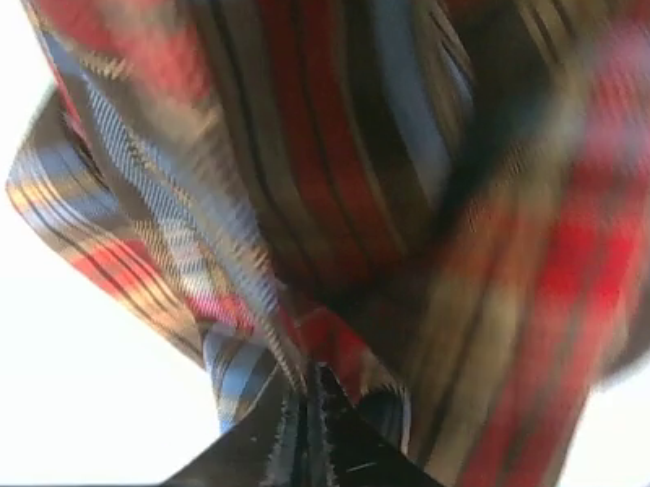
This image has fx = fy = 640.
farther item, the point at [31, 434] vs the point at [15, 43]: The point at [31, 434].
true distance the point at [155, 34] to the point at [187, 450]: 0.235 meters.
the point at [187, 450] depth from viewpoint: 0.304 meters.
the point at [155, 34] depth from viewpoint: 0.120 meters.
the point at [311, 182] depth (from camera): 0.147 meters.
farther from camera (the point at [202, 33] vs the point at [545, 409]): The point at [545, 409].
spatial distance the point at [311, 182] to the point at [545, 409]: 0.095 meters.
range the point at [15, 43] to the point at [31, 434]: 0.185 meters.
